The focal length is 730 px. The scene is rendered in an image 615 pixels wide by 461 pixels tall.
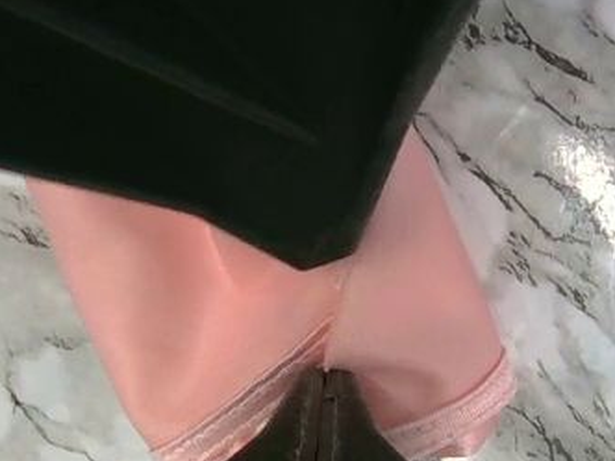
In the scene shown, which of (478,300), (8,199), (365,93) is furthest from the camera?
(8,199)

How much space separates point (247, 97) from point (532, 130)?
0.298ft

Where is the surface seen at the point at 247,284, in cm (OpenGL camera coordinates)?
(-1.3, -1.2, -15.5)

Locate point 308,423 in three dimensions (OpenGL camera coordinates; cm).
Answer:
(0.0, -3.0, -11.1)

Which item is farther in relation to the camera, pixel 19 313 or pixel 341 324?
pixel 19 313

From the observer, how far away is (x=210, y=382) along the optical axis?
6.21 inches

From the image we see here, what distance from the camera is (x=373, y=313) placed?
14.9 centimetres

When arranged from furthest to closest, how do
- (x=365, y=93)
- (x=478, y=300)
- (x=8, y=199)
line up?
1. (x=8, y=199)
2. (x=478, y=300)
3. (x=365, y=93)

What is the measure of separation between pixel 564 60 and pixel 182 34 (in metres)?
0.102

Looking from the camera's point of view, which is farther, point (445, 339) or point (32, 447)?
point (32, 447)

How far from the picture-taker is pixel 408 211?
15.0cm

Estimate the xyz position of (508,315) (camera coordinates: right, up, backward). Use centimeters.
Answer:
(4.5, -1.9, -16.1)

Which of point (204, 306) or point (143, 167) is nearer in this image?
point (143, 167)

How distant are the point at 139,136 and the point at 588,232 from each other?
0.105m

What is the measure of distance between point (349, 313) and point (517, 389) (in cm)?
4.7

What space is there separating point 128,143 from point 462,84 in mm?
87

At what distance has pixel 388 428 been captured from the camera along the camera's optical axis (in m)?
0.151

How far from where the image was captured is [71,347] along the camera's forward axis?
0.604 feet

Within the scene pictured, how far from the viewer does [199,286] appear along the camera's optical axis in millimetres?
158

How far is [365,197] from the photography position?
0.099 metres

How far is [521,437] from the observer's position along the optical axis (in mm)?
165

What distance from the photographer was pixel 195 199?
3.86 inches

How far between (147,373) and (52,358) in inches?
1.45
